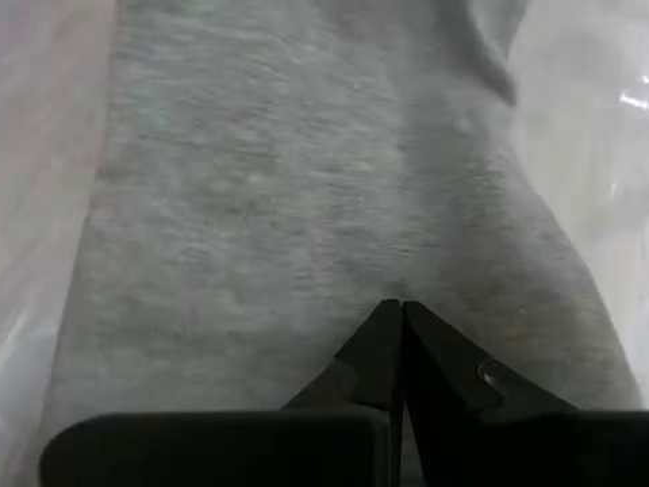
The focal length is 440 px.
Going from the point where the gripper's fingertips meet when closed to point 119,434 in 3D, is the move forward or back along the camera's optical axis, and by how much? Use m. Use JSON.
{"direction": "back", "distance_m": 0.071}

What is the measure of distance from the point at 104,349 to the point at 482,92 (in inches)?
4.95

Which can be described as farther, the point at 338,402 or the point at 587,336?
the point at 587,336

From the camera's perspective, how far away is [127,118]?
118 millimetres

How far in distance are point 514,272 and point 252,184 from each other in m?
0.07

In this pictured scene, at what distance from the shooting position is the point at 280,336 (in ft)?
0.35

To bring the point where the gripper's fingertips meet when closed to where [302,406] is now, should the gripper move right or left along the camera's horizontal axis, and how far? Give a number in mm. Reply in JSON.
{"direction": "left", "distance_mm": 22}

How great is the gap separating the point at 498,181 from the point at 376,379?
0.263 ft

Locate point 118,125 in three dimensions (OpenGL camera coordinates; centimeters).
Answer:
(-5.3, 3.1, -11.7)

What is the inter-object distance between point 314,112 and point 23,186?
0.247 ft

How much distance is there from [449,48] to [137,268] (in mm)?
111

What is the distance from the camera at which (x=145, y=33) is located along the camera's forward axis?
0.408 ft

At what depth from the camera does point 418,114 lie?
0.13 meters

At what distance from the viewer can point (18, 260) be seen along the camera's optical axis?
4.24 inches

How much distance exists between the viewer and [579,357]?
0.12m

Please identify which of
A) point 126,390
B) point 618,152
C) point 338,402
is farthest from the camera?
point 618,152

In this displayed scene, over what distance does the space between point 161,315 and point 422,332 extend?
60mm

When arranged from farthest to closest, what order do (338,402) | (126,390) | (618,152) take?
(618,152)
(126,390)
(338,402)

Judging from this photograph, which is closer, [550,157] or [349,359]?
[349,359]

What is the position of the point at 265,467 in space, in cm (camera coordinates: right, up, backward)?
(-0.5, -1.9, -3.7)

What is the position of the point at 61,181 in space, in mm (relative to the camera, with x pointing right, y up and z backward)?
(-65, 15, -114)

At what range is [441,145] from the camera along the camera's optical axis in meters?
0.13

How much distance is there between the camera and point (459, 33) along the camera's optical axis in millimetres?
135

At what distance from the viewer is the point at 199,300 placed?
10.6 centimetres

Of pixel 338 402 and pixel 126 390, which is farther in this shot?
pixel 126 390

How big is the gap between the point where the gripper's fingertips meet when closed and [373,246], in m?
0.02

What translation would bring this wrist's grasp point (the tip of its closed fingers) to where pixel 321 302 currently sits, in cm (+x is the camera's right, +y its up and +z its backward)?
(-1.9, 0.5, -0.2)
